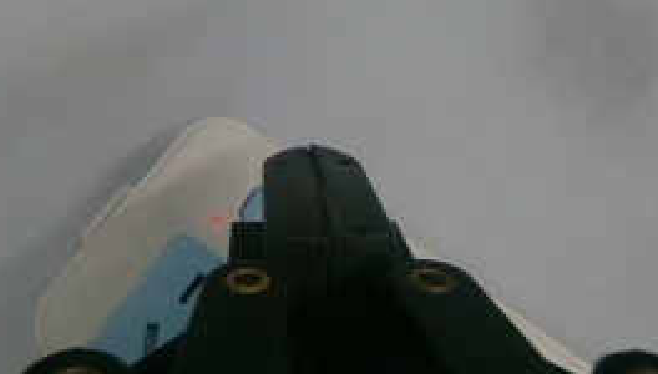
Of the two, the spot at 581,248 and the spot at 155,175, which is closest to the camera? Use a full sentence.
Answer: Between the spot at 581,248 and the spot at 155,175, the one that comes first in depth is the spot at 155,175.
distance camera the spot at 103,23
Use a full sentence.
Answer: The spot at 103,23 is at a depth of 165mm.
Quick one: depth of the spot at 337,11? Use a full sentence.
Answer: The spot at 337,11 lies at roughly 188mm from the camera.
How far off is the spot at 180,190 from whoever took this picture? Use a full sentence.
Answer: Measured from the camera, the spot at 180,190 is 124mm away.
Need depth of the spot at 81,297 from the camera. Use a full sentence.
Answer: From the viewpoint of this photo, the spot at 81,297 is 111mm away.
